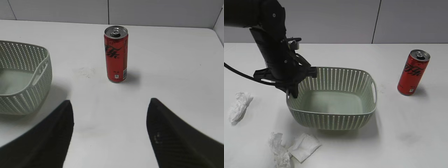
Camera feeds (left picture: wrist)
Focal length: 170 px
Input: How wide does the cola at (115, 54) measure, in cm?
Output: 5.2 cm wide.
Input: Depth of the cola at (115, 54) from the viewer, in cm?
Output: Close to 38.5 cm.
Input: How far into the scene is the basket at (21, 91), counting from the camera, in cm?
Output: That's 29.7 cm.
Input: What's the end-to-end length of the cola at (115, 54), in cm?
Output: It measures roughly 14.5 cm.
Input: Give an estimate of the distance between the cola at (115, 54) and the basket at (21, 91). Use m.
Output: About 0.201 m.
